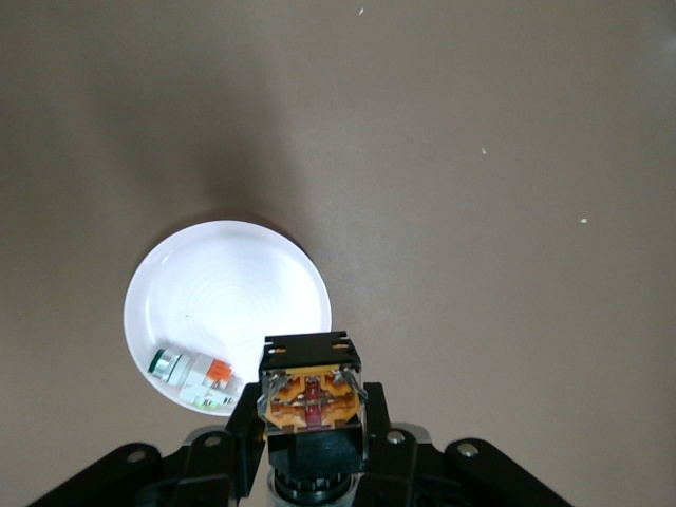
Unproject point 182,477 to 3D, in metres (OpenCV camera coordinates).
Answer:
(-0.037, 0.053, 0.096)

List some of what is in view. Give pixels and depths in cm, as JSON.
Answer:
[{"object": "orange switch", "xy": [314, 394], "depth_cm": 13.5}, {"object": "plate", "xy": [233, 297], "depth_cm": 38.2}]

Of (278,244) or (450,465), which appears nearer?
(450,465)

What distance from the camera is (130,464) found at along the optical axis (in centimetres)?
10.3

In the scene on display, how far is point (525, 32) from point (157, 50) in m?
0.329

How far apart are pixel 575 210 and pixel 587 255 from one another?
0.049 m

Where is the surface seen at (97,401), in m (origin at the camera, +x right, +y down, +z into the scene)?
(-0.232, 0.141, 0.388)

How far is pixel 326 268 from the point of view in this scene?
0.391 m

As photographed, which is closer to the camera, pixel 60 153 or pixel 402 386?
pixel 60 153

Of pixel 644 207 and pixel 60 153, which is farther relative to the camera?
pixel 644 207

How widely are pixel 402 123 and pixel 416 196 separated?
0.227 feet

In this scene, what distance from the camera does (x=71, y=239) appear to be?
36.1cm

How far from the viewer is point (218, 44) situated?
349 mm

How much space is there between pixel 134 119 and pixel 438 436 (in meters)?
0.428

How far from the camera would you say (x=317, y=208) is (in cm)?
38.0

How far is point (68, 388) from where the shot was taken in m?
0.382

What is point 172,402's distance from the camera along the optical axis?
39.6 centimetres

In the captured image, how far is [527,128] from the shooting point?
389mm
